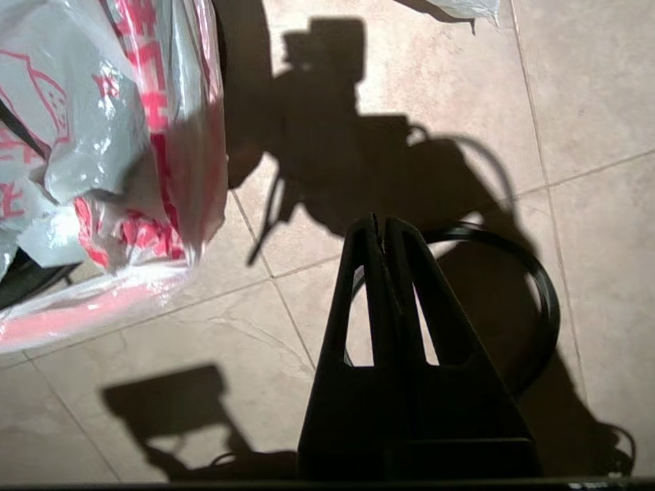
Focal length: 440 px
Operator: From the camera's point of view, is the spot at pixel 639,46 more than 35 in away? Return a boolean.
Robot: False
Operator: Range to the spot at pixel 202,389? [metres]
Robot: 0.543 m.
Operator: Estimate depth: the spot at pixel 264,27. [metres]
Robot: 0.394 m.
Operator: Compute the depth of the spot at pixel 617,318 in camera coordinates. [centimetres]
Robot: 49.7 cm.
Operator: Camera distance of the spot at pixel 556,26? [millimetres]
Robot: 387 mm.
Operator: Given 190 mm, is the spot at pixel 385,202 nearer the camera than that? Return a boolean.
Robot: False
